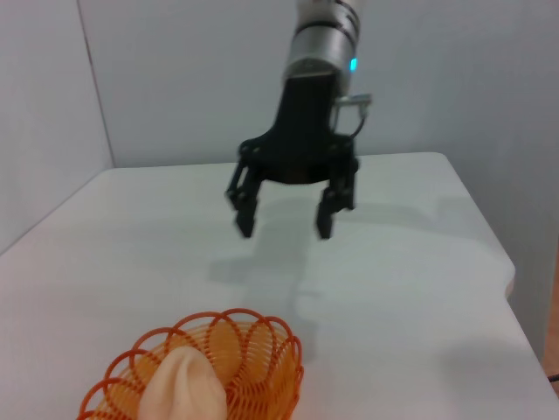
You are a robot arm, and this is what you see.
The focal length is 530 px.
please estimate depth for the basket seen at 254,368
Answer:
39.4 centimeters.
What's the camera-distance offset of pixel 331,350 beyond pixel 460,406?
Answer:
6.5 centimeters.
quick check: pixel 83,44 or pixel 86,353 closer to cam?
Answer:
Pixel 86,353.
